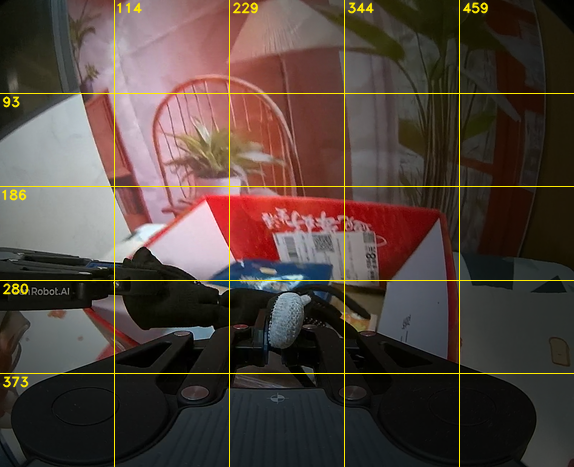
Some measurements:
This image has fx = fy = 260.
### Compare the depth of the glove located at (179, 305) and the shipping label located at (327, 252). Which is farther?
shipping label

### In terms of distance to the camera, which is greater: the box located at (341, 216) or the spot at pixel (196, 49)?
spot at pixel (196, 49)

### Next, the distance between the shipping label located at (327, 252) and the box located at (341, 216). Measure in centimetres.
5.5

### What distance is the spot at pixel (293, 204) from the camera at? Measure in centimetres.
31.3

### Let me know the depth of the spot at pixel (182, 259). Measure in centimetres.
33.2

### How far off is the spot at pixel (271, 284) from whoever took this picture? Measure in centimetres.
30.1

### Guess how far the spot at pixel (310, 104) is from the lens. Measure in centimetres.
45.3

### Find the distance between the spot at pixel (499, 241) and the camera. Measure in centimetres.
41.0

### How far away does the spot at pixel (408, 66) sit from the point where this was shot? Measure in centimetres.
33.1

